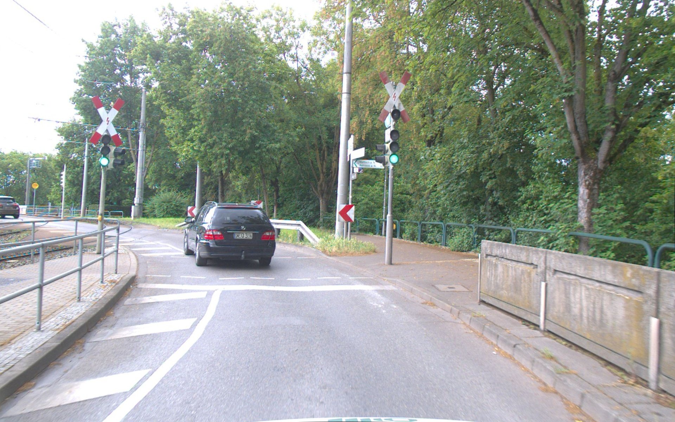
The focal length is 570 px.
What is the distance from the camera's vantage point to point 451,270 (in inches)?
492

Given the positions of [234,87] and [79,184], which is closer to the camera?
[234,87]

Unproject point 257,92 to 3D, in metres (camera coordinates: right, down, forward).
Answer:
(-4.28, -5.47, 28.32)

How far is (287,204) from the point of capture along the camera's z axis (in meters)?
45.9

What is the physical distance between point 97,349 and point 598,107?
11365 mm

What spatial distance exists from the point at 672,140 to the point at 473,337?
408 centimetres

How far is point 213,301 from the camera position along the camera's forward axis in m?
8.96

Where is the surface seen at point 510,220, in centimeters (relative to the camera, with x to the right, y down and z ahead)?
(493, 35, 1672)

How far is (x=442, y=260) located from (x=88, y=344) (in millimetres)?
9866

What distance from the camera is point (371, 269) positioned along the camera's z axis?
43.5ft

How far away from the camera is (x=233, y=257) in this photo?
12.5 metres

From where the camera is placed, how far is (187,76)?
32656mm

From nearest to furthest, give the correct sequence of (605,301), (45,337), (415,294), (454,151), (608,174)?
1. (605,301)
2. (45,337)
3. (415,294)
4. (608,174)
5. (454,151)

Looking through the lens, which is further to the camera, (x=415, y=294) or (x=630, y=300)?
(x=415, y=294)

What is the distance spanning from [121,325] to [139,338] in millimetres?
771

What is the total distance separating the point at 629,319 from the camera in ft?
15.8

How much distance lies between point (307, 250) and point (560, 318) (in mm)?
11994

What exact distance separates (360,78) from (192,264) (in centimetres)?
1177

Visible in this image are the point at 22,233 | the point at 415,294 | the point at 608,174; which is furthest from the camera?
the point at 22,233

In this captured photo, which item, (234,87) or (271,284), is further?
(234,87)

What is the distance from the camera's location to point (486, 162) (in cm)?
1658

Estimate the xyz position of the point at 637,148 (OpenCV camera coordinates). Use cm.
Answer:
(631, -120, 1216)

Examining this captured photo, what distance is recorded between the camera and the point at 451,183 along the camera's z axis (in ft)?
59.2
